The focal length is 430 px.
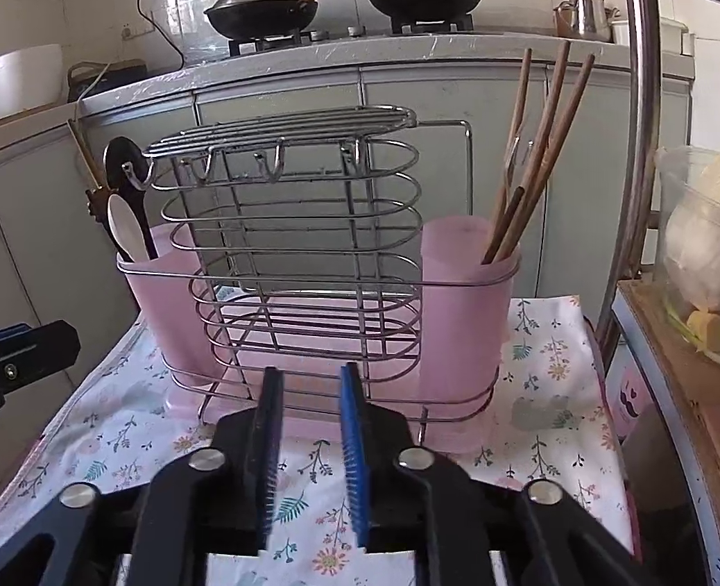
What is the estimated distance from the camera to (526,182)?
0.626 feet

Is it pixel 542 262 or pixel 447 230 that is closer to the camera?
pixel 447 230

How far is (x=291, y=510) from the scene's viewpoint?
27.1 centimetres

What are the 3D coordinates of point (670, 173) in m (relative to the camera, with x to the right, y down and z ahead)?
(0.305, -0.107, 0.322)

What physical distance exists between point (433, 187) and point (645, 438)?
0.66m

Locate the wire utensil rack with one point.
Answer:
(308,241)

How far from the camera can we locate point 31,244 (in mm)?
799

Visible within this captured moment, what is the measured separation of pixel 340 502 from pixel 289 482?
4.2cm

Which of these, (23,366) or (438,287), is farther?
(438,287)

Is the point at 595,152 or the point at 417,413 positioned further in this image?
the point at 595,152

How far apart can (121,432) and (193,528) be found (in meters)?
0.34

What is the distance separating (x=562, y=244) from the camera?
36.21 inches

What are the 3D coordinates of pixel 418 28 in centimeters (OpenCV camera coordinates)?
(17.3, -68.6, 96.6)

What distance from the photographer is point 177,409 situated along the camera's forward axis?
32.4cm

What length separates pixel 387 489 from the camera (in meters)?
0.08

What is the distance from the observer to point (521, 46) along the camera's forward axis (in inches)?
27.58

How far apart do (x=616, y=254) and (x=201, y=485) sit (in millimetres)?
513

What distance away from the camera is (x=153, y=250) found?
0.29 metres
